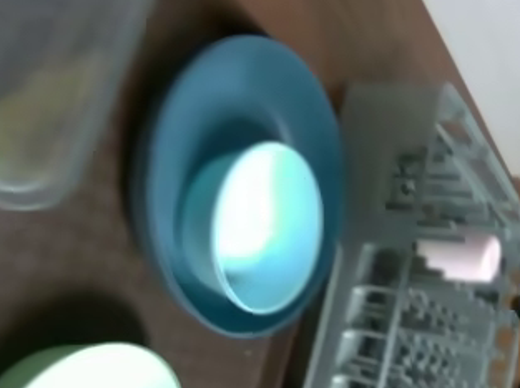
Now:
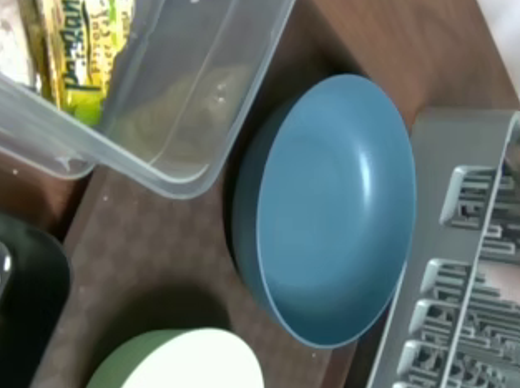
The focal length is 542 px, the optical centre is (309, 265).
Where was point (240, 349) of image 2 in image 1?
[146, 361]
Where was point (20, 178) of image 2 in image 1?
out of view
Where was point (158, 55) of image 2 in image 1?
[17, 39]
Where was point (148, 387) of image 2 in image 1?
out of view
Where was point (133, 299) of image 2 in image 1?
[22, 315]
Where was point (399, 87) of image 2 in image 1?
[324, 62]
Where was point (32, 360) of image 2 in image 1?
out of view
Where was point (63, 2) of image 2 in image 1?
out of view
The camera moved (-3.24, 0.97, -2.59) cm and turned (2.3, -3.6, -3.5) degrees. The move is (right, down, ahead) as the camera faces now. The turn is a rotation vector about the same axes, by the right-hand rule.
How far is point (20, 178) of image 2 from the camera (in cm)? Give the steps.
In image 1: out of view, so can't triangulate
Depth by eye: about 26.2 cm
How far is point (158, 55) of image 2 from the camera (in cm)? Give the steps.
In image 1: (17, 39)
Lens distortion: small
Corrected for the turn = (17, 39) rotated by (-2.3, 3.6, 3.5) degrees = (77, 55)
Parallax in x = 77 - 158 = -81 px
Pixels from centre = 77 - 309 = -232 px
Depth = (focal length * move right - pixels from centre * move ahead) / parallax = (542 * (-3.24) - (-232) * (-2.59)) / (-81) = (-1756.08 - 600.88) / (-81) = -2356.96 / (-81) = 29.1 cm
